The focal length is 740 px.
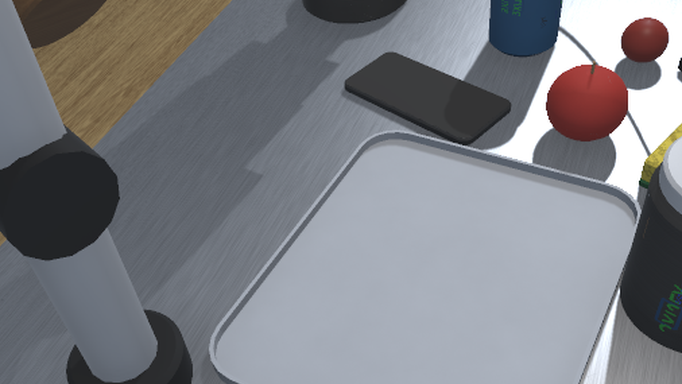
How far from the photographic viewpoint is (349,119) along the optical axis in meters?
0.675

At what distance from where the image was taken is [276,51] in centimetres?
77.0

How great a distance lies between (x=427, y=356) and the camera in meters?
0.479

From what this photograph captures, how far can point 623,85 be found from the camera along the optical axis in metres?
0.596

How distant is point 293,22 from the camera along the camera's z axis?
0.811 meters

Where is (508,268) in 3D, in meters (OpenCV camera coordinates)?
(0.118, 0.055, 0.528)

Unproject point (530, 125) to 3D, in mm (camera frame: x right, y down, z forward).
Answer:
(162, -56, 646)

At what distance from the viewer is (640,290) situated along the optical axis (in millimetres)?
463

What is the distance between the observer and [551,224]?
1.823 ft

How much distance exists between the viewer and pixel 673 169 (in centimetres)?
41.8

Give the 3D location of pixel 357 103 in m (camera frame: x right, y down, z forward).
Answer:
(0.015, -0.082, 0.692)

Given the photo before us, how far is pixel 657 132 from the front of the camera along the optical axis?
2.053 feet
